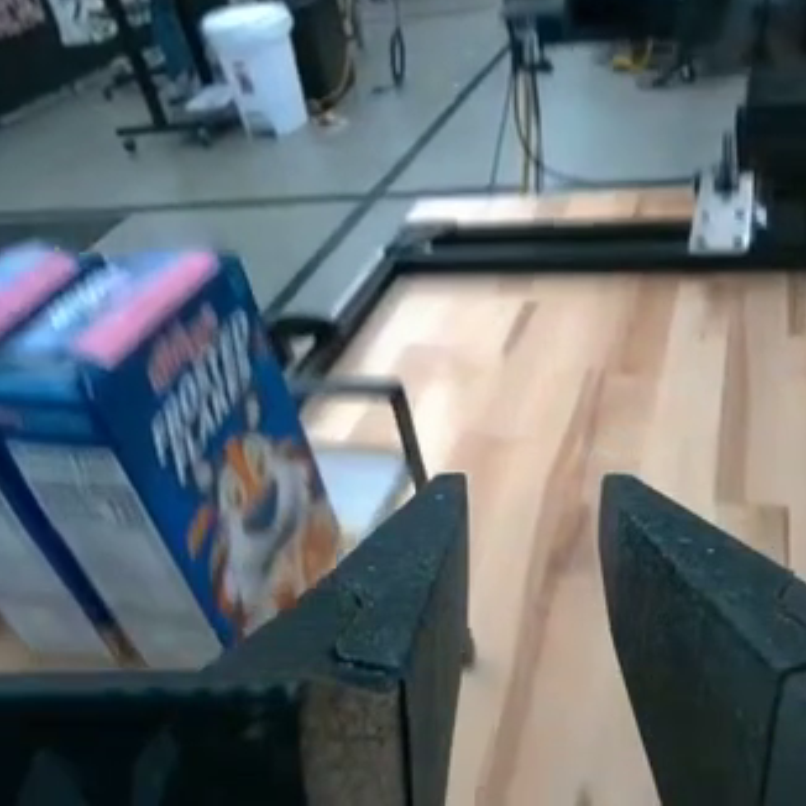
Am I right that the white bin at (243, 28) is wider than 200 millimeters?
Yes.
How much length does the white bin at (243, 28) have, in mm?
628 millimeters.
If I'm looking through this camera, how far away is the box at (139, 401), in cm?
20 centimeters.
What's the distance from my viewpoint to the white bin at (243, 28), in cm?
398 centimeters.
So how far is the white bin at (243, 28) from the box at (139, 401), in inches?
168 inches.
